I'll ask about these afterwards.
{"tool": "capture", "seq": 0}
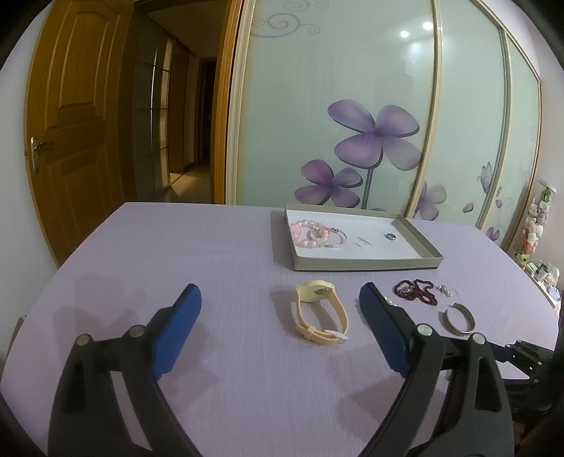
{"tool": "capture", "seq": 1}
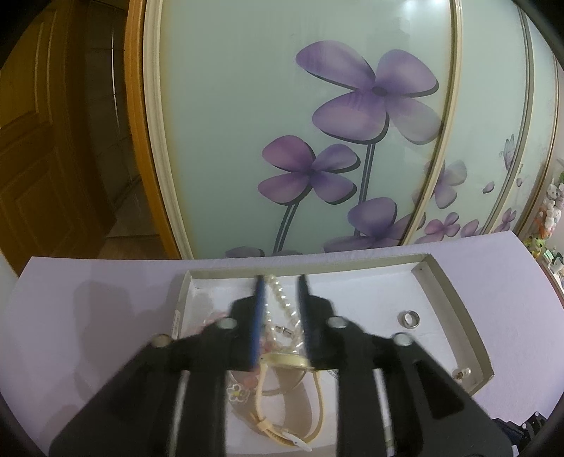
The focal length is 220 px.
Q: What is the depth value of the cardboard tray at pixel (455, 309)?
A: Maybe 0.179 meters.
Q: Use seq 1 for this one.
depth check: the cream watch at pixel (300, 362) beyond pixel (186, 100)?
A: no
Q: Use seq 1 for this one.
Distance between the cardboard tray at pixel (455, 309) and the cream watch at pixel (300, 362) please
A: ~0.198 meters
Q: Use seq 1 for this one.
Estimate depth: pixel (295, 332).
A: Looks like 0.181 meters.
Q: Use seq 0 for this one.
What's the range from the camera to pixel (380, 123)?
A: Maybe 0.711 meters.
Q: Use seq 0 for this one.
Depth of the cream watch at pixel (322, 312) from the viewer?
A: It's 0.248 meters away.
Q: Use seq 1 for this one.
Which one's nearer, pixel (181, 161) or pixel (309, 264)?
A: pixel (309, 264)
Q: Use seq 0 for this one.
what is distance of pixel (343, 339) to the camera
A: It's roughly 0.198 meters from the lens.
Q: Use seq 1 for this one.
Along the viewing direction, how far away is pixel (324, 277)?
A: Pixel (324, 277) sits about 0.230 meters away.
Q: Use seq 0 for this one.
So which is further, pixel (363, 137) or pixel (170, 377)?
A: It's pixel (363, 137).
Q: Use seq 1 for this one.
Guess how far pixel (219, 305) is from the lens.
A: Depth: 0.199 meters.
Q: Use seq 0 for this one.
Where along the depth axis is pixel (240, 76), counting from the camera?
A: 0.587 meters.
